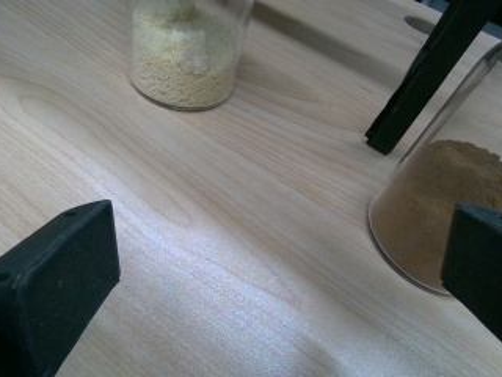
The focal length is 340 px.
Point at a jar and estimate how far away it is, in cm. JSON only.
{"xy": [187, 32], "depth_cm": 15.1}
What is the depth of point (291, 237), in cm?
14.1
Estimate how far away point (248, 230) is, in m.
0.139
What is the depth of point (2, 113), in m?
0.149
